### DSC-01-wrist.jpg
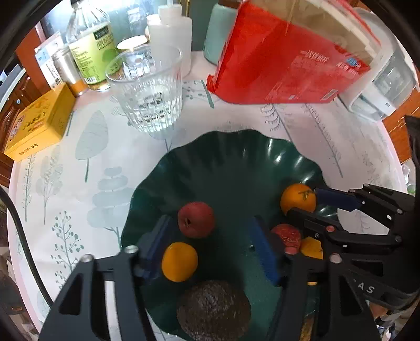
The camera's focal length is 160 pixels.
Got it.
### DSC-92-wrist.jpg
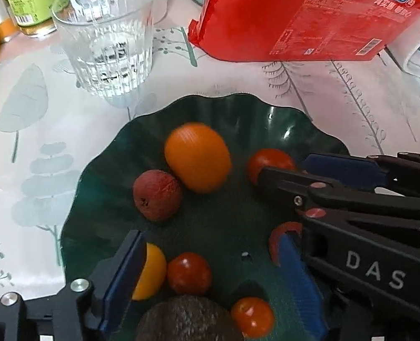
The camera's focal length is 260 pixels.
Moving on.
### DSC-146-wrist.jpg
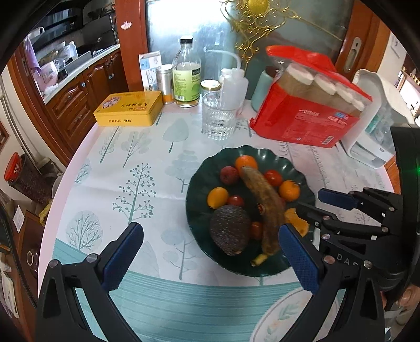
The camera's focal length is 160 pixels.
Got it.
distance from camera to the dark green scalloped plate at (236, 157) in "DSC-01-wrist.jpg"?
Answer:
The depth at the dark green scalloped plate at (236, 157) in "DSC-01-wrist.jpg" is 17.0 cm.
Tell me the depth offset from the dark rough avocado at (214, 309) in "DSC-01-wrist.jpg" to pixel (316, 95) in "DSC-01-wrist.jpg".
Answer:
The extra depth of pixel (316, 95) in "DSC-01-wrist.jpg" over the dark rough avocado at (214, 309) in "DSC-01-wrist.jpg" is 13.2 cm.
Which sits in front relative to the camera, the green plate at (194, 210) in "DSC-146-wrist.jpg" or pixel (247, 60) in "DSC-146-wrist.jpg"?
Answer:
The green plate at (194, 210) in "DSC-146-wrist.jpg" and pixel (247, 60) in "DSC-146-wrist.jpg" differ in depth, and the closer of them is the green plate at (194, 210) in "DSC-146-wrist.jpg".
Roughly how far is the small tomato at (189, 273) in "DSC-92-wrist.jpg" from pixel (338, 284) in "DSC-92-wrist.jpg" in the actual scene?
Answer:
The real-world distance between the small tomato at (189, 273) in "DSC-92-wrist.jpg" and pixel (338, 284) in "DSC-92-wrist.jpg" is approximately 9.3 cm.
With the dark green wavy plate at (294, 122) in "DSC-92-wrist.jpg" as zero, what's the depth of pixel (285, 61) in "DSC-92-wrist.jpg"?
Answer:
Taking the dark green wavy plate at (294, 122) in "DSC-92-wrist.jpg" as the reference, pixel (285, 61) in "DSC-92-wrist.jpg" is farther away by 6.3 cm.
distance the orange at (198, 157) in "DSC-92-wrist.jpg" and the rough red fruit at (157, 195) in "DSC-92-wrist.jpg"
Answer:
The orange at (198, 157) in "DSC-92-wrist.jpg" and the rough red fruit at (157, 195) in "DSC-92-wrist.jpg" sit about 3.5 cm from each other.
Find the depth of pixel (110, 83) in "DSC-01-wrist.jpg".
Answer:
The distance between the lens and pixel (110, 83) in "DSC-01-wrist.jpg" is 11.2 cm.
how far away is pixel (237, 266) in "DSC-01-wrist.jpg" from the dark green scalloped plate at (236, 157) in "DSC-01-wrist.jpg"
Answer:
The direct distance between the dark green scalloped plate at (236, 157) in "DSC-01-wrist.jpg" and pixel (237, 266) in "DSC-01-wrist.jpg" works out to 11.3 cm.
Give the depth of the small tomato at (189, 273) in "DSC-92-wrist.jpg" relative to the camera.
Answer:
The small tomato at (189, 273) in "DSC-92-wrist.jpg" sits 14.3 cm from the camera.
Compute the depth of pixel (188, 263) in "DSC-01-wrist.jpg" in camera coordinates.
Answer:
Along the camera's viewing axis, pixel (188, 263) in "DSC-01-wrist.jpg" is 11.9 cm out.
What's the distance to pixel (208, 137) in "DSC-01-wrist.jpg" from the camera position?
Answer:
The depth at pixel (208, 137) in "DSC-01-wrist.jpg" is 16.0 cm.
